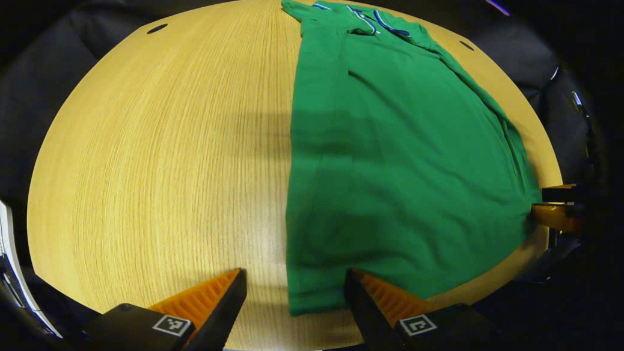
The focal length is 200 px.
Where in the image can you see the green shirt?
(403, 170)

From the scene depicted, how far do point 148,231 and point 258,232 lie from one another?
9.8 centimetres

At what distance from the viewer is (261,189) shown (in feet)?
0.426

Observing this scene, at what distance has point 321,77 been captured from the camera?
0.163 metres

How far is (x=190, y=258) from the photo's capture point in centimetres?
10.9

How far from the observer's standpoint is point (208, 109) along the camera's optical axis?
14.0 centimetres

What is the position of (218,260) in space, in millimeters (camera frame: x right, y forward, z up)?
(-66, 113, -68)

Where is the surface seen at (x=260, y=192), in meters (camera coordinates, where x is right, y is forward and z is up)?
(-0.036, 0.129, -0.013)

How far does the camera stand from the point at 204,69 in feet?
0.495

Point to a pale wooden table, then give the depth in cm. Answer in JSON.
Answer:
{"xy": [162, 164], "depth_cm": 12.3}

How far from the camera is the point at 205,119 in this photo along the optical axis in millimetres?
137

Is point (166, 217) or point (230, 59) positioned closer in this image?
point (166, 217)

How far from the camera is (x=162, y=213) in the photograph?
4.49 inches

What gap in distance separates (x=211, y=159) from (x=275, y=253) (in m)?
0.091

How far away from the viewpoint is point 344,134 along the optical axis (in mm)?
147

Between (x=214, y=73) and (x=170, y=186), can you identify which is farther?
(x=214, y=73)

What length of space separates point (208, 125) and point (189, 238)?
0.102 meters
